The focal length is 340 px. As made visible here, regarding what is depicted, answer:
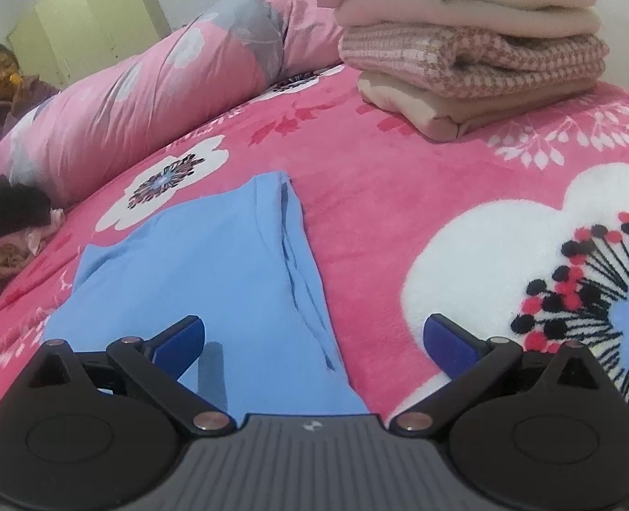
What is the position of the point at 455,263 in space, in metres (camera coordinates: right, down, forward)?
(0.066, 0.004, 0.153)

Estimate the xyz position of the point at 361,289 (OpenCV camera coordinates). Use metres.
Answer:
(0.023, 0.016, 0.165)

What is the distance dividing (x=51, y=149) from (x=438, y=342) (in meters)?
0.78

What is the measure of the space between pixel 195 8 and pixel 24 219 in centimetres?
227.1

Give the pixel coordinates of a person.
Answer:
(2, 92)

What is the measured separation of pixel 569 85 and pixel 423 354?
262 mm

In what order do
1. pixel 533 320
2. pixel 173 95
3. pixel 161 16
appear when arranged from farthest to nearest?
pixel 161 16, pixel 173 95, pixel 533 320

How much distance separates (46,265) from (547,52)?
66.9cm

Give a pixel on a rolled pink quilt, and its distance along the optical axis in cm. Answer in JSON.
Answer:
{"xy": [159, 87], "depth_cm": 58.1}

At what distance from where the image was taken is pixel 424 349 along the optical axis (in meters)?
0.13

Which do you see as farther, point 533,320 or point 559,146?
point 559,146

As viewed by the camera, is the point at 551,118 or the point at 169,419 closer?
the point at 169,419

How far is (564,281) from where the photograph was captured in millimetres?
116

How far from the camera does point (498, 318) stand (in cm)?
12.0

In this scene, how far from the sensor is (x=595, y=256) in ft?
0.38

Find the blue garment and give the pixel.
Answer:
[214,267]

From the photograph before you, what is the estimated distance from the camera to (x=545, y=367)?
74mm

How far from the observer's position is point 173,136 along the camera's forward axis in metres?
0.63

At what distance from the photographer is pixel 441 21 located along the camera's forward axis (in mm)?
200

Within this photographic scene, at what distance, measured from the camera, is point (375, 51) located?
0.31 metres
